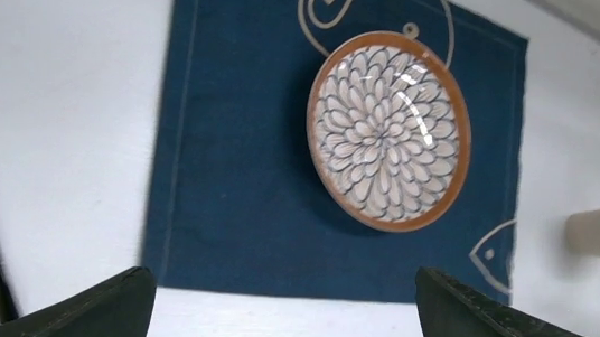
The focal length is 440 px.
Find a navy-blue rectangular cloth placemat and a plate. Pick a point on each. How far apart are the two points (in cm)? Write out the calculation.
Navy-blue rectangular cloth placemat: pixel (244, 218), depth ≈ 41.1 cm
Plate: pixel (388, 120), depth ≈ 47.9 cm
Gap in the image plane ≈ 18.5 cm
Depth gap = 47.9 - 41.1 = 6.8 cm
Total distance = sqrt(gap in the image plane^2 + depth gap^2) = sqrt(18.5^2 + 6.8^2) = 19.7 cm
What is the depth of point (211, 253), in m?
0.397
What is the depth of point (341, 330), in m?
0.459
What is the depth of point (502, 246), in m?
0.564
